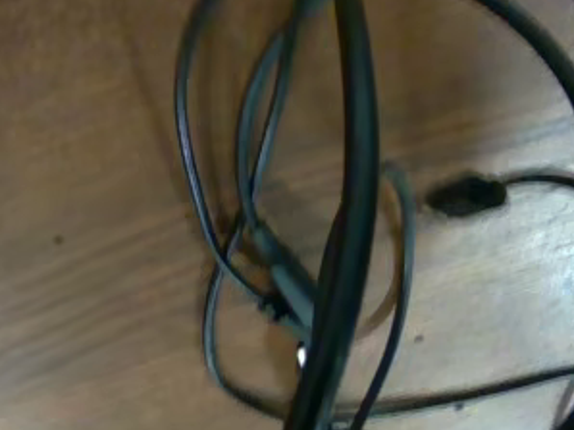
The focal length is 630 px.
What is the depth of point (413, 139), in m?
0.207
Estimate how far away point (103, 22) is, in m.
0.176
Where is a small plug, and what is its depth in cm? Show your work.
Location: (469, 195)
Endpoints: (429, 206), (503, 184)
Span in the image = sqrt((503 - 429)^2 + (206 - 184)^2) = 77 px
Real span: about 2.8 cm
Depth = focal length * real span / span in the image = 630 * 2.8 / 77 = 22.9 cm
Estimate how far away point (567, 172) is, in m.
0.222
